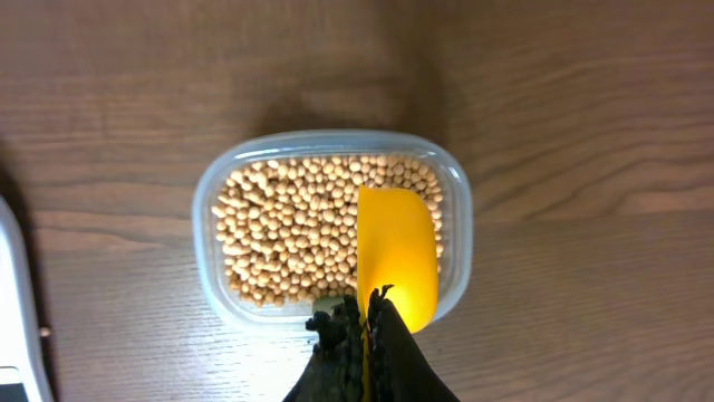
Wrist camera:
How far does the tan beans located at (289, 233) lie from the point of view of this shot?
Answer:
22.5 centimetres
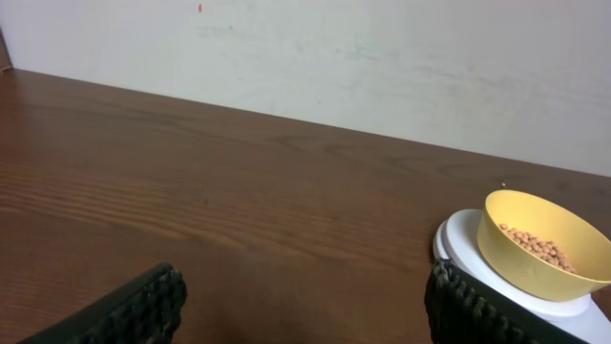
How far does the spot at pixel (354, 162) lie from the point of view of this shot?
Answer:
50.2 centimetres
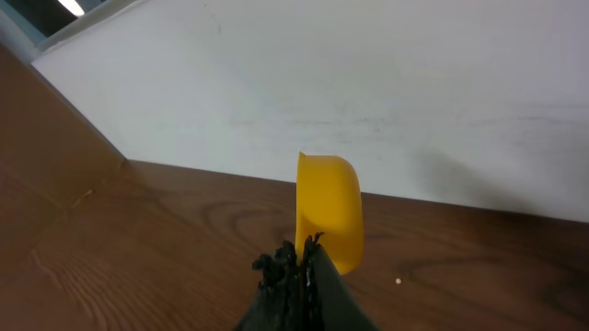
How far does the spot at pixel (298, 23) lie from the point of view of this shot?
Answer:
31.5 centimetres
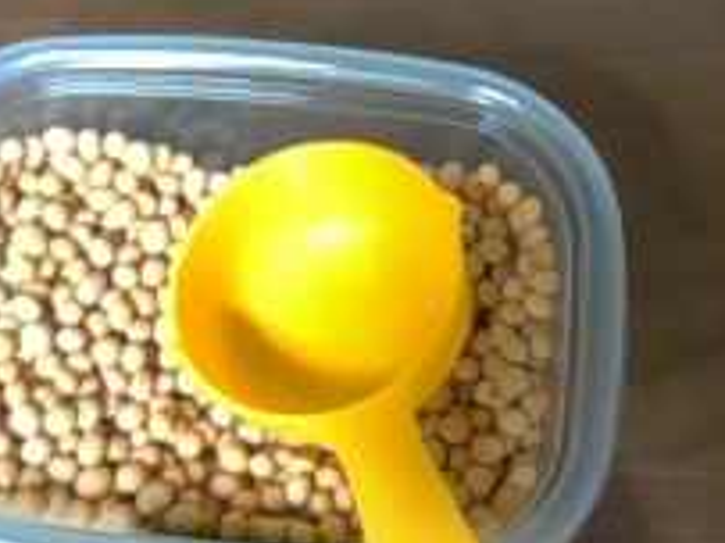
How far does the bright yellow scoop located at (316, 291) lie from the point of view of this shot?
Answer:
26.5 centimetres
